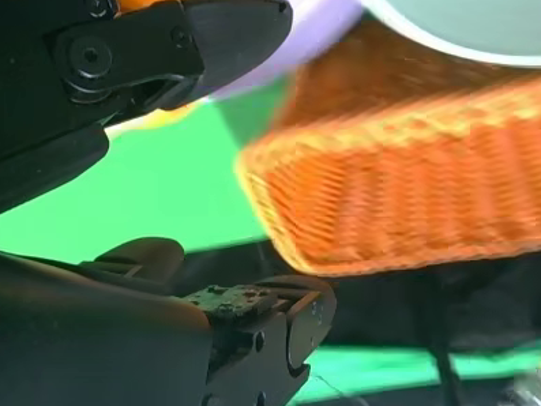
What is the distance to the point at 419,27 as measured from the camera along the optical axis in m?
0.170

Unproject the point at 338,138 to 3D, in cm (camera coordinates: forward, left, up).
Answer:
(24.5, -3.0, 3.0)

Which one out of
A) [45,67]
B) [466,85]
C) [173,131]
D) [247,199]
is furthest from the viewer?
[247,199]

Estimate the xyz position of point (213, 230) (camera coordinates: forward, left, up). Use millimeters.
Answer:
(484, 53, -26)

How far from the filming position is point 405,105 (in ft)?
0.791

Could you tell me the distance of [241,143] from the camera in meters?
0.366

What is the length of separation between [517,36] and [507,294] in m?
0.672

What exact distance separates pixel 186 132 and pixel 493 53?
0.701 feet

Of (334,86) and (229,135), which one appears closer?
(334,86)

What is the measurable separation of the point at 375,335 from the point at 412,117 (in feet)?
2.007

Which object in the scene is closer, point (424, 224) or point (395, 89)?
point (395, 89)

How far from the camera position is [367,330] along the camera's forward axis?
801 millimetres

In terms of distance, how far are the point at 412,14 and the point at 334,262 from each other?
233 millimetres

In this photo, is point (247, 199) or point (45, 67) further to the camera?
point (247, 199)

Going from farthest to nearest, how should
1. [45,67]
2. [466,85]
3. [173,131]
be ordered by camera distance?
1. [173,131]
2. [466,85]
3. [45,67]

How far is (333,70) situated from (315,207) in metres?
0.115

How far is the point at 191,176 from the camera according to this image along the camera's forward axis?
400 millimetres

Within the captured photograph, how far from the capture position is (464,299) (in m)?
0.801

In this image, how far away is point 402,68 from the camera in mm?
262

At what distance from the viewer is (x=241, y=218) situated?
1.536ft

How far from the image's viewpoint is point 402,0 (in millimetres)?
169

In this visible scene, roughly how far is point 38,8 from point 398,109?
0.188 meters

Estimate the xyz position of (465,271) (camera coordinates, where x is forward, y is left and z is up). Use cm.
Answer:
(82.5, -28.9, -10.3)
